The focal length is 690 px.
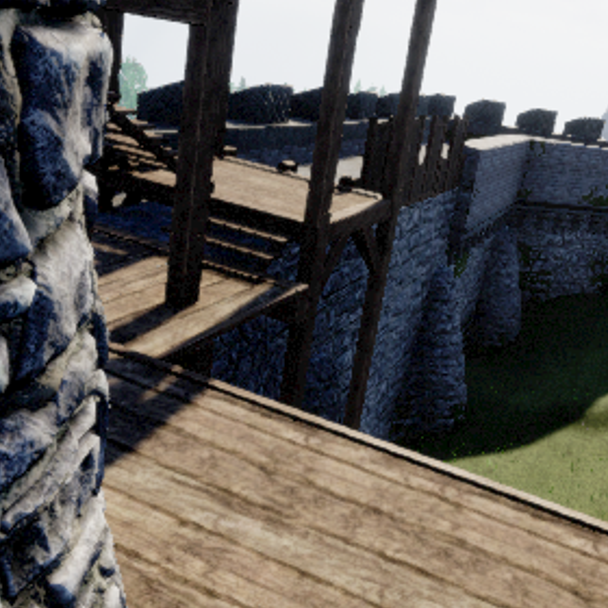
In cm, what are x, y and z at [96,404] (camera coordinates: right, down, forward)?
(-80, 39, 296)

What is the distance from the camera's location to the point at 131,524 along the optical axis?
4720mm

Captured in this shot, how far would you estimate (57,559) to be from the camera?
2.61m

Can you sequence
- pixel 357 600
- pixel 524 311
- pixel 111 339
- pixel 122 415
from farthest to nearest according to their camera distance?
pixel 524 311
pixel 111 339
pixel 122 415
pixel 357 600

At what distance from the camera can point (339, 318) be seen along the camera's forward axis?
15.0 meters

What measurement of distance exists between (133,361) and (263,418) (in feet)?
4.84

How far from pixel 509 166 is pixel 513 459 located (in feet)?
34.7

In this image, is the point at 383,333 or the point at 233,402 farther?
the point at 383,333

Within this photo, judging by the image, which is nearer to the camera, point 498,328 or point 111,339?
point 111,339

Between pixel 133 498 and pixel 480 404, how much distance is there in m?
20.1

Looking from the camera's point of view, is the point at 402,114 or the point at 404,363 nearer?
the point at 402,114

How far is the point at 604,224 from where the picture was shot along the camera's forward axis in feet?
99.2

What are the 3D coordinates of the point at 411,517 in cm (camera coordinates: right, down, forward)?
(80, 152, 502)

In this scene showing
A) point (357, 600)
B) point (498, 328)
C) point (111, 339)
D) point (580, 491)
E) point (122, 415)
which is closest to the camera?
point (357, 600)

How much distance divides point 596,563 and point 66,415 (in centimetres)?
386

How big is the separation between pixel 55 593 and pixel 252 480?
8.97ft

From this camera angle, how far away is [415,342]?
2124 cm

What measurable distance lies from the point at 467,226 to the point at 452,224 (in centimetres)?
51

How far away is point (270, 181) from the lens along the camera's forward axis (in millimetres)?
12705

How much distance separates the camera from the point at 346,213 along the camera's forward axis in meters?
10.9

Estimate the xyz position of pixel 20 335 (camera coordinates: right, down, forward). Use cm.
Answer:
(-80, 8, 219)

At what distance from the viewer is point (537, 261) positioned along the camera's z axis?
29.9 meters

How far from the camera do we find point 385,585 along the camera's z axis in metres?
4.39
